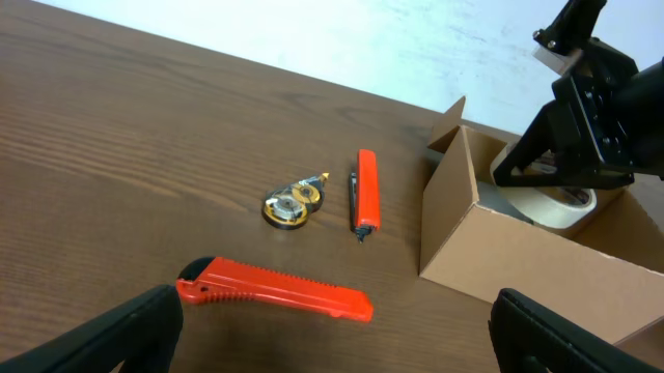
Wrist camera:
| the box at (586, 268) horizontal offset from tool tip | Right 19.0 cm. |
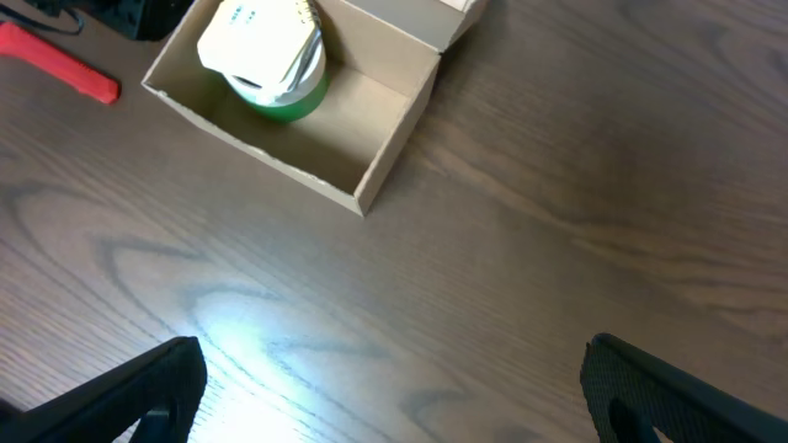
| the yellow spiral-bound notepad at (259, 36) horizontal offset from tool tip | Left 10.4 cm. |
